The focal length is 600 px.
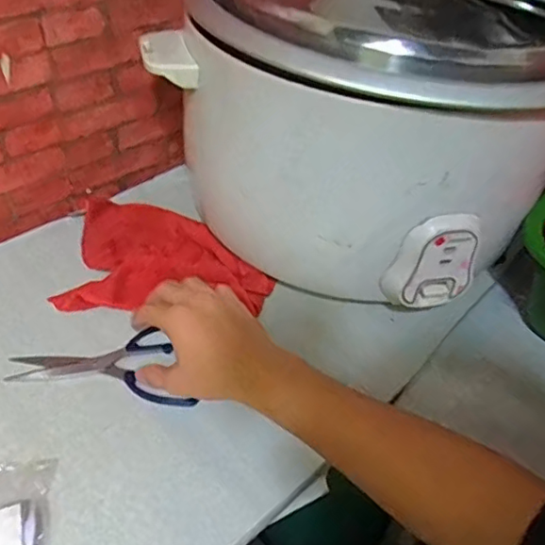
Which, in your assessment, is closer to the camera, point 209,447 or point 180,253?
point 209,447

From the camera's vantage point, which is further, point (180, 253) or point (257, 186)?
point (180, 253)

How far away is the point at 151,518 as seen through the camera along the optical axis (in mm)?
474

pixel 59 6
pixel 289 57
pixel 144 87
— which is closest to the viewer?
pixel 289 57

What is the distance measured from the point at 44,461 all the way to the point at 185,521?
0.128 m

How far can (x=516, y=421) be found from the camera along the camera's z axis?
23.32 inches

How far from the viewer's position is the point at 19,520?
1.444 feet

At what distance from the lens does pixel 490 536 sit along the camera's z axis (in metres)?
0.415

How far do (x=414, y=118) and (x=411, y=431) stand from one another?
0.244 metres

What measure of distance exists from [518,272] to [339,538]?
49.8 cm

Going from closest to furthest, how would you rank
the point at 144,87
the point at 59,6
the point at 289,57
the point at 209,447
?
1. the point at 289,57
2. the point at 209,447
3. the point at 59,6
4. the point at 144,87

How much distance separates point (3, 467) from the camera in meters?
0.487

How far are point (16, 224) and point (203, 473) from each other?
38.7 cm

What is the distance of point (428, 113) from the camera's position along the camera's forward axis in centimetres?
47.5

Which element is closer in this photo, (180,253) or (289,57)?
(289,57)

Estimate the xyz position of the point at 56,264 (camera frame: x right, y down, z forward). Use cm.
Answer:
(-24.4, -0.9, 66.9)

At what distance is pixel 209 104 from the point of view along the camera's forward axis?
1.851ft

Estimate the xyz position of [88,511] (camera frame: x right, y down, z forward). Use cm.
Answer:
(-14.5, 18.7, 47.1)

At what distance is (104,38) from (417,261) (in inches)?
16.30

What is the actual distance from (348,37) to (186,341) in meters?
0.284

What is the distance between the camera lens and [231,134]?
0.551 meters

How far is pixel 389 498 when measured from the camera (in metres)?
0.447

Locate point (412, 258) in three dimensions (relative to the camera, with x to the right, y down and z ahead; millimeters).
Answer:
(134, -13, 578)
